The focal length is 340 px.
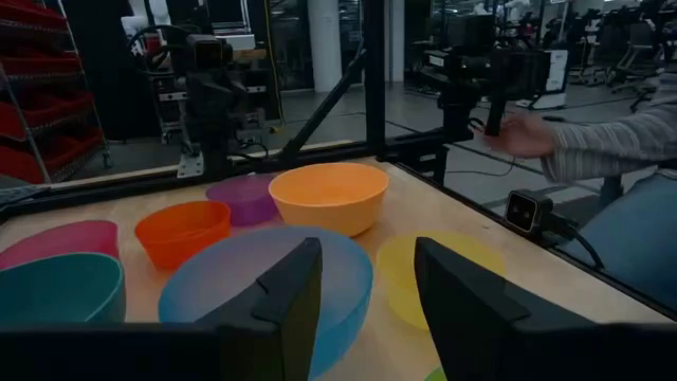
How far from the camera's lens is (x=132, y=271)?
0.430 metres

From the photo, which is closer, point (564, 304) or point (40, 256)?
point (564, 304)

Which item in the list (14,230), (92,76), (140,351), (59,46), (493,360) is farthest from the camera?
(92,76)

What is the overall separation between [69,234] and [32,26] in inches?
123.74

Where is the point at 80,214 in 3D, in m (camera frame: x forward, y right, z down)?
(0.611, -0.470, 0.037)

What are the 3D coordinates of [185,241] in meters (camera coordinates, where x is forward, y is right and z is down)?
(0.414, -0.189, 0.058)

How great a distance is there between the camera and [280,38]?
5.160 m

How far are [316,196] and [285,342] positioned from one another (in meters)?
0.510

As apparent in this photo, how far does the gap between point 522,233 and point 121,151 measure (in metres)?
4.235

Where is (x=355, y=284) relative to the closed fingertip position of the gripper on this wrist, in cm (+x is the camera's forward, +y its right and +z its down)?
(19.0, 0.3, 6.0)

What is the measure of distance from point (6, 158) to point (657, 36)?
252.50 inches

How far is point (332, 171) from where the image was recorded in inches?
22.71

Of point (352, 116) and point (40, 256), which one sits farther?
point (352, 116)

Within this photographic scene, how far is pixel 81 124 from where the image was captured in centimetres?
323.2

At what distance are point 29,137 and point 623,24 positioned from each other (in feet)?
19.977

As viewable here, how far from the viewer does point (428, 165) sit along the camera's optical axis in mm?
853

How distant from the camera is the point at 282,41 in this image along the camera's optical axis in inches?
203.93

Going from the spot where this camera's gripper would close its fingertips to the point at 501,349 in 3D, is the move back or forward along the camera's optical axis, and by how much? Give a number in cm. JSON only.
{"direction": "back", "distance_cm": 4.8}

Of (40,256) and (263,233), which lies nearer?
(263,233)

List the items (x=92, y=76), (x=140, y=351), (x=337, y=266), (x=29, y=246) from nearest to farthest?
(x=140, y=351)
(x=337, y=266)
(x=29, y=246)
(x=92, y=76)

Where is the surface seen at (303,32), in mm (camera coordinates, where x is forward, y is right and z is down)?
(5182, -581, -2455)

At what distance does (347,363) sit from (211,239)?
9.44 inches

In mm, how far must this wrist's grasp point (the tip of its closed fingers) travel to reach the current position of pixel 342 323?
139

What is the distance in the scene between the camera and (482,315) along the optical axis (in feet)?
0.221

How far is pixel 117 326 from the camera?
0.115 feet

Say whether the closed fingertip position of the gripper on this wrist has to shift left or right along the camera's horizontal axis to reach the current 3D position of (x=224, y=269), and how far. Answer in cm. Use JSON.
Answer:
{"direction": "left", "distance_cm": 12.4}

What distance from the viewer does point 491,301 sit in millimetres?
66
